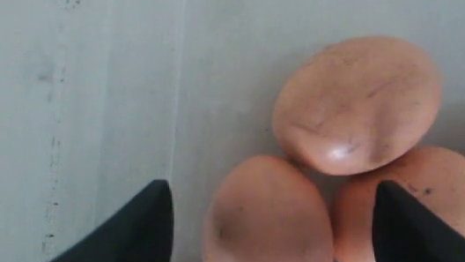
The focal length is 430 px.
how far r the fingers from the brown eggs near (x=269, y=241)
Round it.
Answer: approx. 0.01 m
